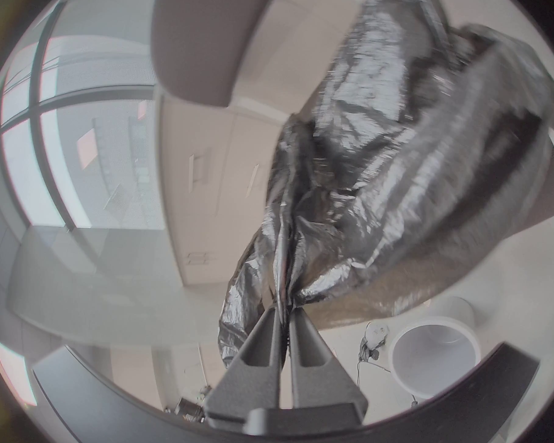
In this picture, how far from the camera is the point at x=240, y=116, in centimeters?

Depth: 42.3 centimeters.

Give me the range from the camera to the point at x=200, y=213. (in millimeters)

Roughly 665 millimeters.

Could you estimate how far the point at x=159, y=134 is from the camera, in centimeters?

I'd say 37.3 centimeters.

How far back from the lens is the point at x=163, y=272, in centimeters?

That's 109.3 centimeters.

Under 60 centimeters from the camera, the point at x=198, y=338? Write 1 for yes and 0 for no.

0

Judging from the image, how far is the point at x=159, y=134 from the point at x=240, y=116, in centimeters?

Around 25.4 centimeters, point to point.

